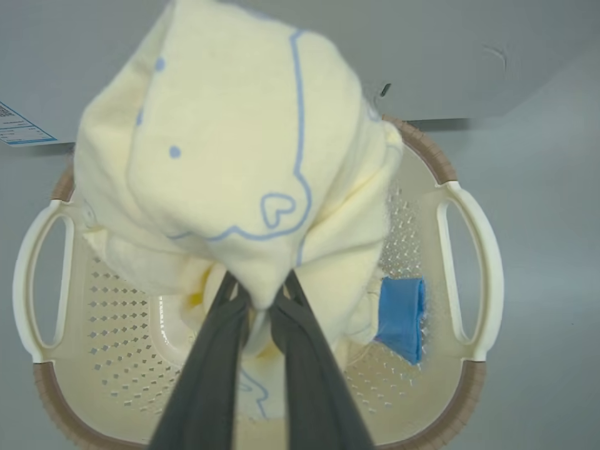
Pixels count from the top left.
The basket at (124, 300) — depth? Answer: ~25.7 cm
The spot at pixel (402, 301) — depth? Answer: ~24.2 cm
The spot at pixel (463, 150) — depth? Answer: ~38.4 cm
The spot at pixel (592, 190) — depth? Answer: ~39.0 cm
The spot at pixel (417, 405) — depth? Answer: ~19.5 cm
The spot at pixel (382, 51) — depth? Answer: ~24.5 cm
